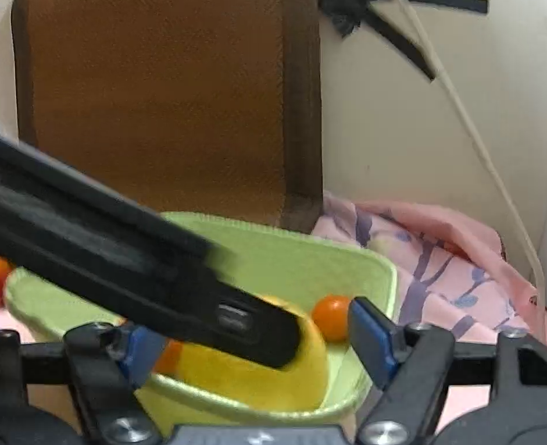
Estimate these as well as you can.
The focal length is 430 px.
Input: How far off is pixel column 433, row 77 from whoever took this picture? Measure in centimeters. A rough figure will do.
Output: 40
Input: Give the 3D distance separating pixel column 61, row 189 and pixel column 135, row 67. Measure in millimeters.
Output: 414
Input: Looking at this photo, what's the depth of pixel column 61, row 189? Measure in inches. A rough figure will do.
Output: 3
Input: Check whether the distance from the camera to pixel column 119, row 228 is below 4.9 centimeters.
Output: No.
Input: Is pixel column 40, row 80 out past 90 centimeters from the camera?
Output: No.
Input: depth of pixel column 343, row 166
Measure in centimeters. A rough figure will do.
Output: 44
